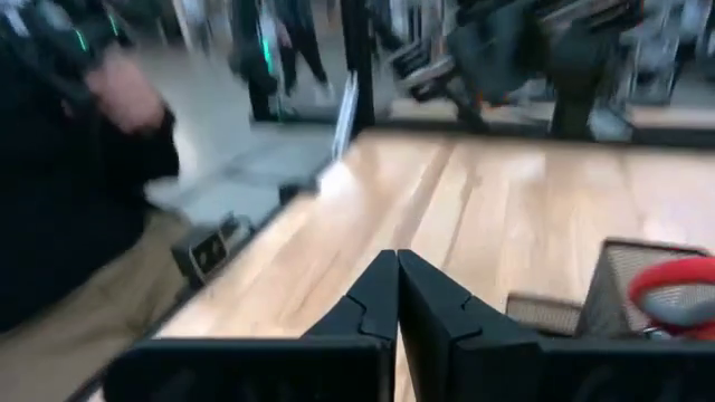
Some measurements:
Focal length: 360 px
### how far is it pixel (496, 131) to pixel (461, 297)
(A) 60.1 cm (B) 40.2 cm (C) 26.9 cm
A

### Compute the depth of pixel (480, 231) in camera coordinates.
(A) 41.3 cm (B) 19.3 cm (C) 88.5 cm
A

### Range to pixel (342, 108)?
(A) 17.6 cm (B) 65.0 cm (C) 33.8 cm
B

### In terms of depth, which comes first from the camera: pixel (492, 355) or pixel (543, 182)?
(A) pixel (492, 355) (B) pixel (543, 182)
A

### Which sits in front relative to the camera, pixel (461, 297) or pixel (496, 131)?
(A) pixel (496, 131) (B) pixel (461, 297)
B

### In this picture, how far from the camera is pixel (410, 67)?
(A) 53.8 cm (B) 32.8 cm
B

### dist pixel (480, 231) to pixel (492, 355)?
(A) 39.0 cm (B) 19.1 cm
A

